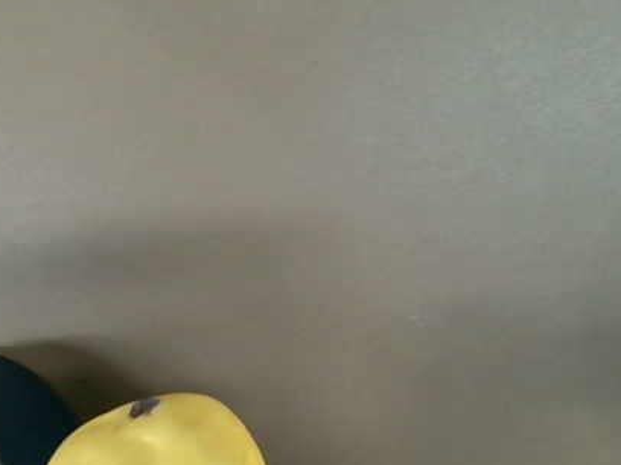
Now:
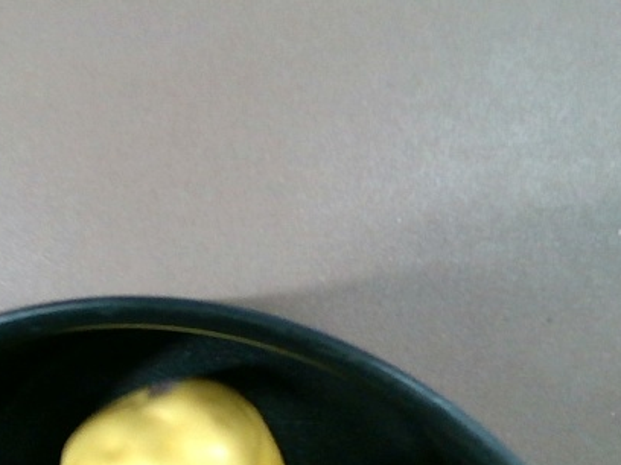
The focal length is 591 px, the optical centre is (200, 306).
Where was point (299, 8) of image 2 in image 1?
[16, 197]
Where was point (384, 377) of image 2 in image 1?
[42, 391]
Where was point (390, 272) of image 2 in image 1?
[64, 335]
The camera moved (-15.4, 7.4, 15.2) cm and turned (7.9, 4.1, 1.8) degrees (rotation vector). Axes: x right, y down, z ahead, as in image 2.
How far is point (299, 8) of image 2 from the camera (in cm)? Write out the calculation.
Match in image 1: (16, 197)
Lens distortion: small
Without the rotation = (16, 197) rotated by (-7.9, -4.1, -1.8) degrees = (-30, 285)
Shift in x = -30 - 299 = -329 px
Pixels from centre = -30 - 200 = -230 px
Depth = (focal length * move right - pixels from centre * move ahead) / shift = (591 * (-15.4) - (-230) * 15.2) / (-329) = (-9101.4 - (-3496)) / (-329) = -5605.4 / (-329) = 17.0 cm
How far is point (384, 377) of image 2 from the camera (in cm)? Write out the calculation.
Match in image 1: (42, 391)
Lens distortion: small
Without the rotation = (42, 391) rotated by (-7.9, -4.1, -1.8) degrees = (-6, 485)
Shift in x = -6 - 384 = -390 px
Pixels from centre = -6 - 200 = -206 px
Depth = (focal length * move right - pixels from centre * move ahead) / shift = (591 * (-15.4) - (-206) * 15.2) / (-390) = (-9101.4 - (-3131.2)) / (-390) = -5970.2 / (-390) = 15.3 cm
